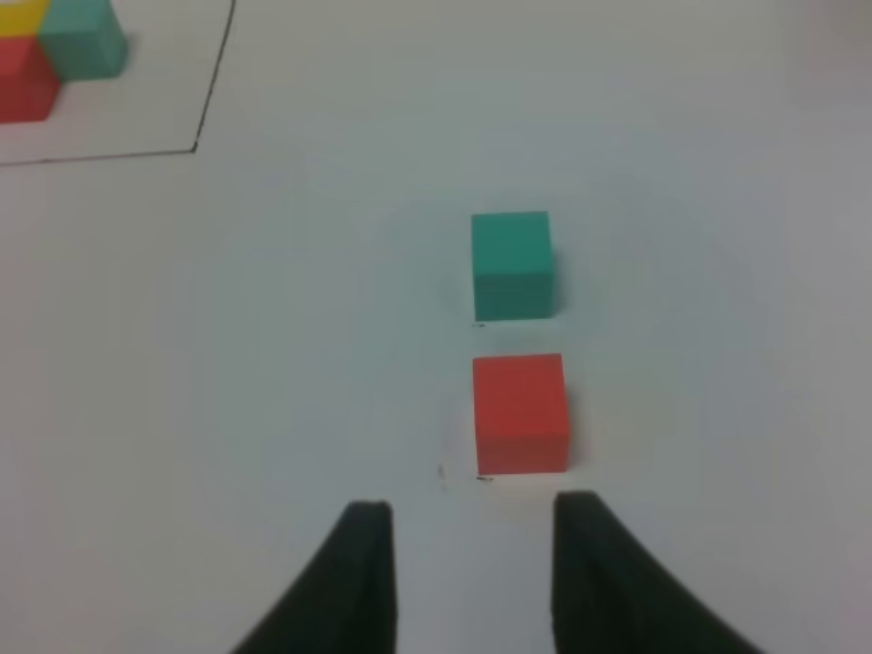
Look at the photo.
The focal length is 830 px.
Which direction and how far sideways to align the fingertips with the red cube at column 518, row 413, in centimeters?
Roughly 3.8 cm to the right.
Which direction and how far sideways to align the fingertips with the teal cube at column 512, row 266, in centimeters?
Roughly 4.2 cm to the right.
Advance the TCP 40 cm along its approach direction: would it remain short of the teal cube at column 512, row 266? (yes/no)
no
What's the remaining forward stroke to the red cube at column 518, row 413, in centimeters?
21.0 cm more.
